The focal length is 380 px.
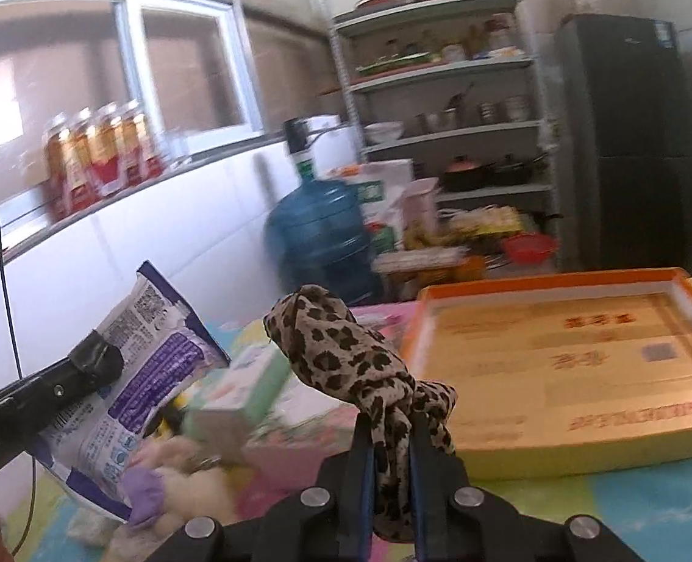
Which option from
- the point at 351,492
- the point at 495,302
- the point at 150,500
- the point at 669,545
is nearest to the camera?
the point at 351,492

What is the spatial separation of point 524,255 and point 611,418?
99.4 centimetres

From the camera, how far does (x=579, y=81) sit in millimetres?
1387

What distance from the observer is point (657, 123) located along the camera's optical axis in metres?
1.208

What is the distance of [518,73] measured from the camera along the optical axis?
1.779 m

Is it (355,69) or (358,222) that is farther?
(355,69)

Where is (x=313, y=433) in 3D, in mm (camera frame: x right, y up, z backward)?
(-22, -93, -216)

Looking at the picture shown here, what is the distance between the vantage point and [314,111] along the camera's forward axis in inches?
78.02

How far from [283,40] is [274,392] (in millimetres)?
1976

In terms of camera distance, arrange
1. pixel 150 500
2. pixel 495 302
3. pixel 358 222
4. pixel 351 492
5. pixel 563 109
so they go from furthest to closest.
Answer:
1. pixel 563 109
2. pixel 358 222
3. pixel 495 302
4. pixel 150 500
5. pixel 351 492

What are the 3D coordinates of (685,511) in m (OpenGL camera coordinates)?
(0.197, -0.130, -0.117)

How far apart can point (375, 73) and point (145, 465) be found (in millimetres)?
1996

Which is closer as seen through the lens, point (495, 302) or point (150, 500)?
point (150, 500)

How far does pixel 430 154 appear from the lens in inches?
82.90

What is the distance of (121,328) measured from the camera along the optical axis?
154mm

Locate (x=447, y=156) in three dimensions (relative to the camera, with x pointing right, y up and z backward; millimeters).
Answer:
(581, 749, -2083)

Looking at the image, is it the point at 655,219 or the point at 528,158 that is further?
the point at 528,158

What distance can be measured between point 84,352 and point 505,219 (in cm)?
149.5

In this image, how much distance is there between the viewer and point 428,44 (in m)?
1.857

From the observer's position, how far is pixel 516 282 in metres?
0.372

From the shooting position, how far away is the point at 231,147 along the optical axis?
1.012 metres

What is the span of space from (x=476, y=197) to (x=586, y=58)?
101.2 cm

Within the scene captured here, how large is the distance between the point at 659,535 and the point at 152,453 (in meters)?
0.378
